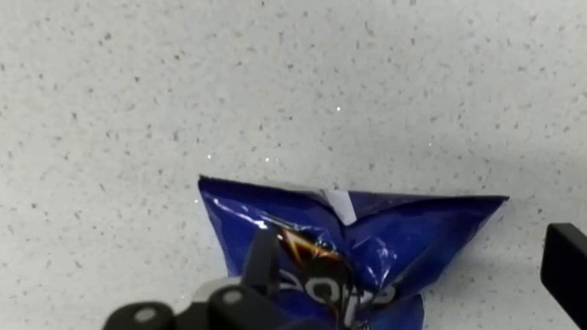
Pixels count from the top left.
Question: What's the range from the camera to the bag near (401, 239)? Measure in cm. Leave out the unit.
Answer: 20.1

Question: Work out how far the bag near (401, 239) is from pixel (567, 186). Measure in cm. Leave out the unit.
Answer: 10.0

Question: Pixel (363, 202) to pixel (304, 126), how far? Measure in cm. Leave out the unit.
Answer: 4.6

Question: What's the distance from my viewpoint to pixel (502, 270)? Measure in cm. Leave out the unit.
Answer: 25.4

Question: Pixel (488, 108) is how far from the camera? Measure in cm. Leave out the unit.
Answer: 22.8

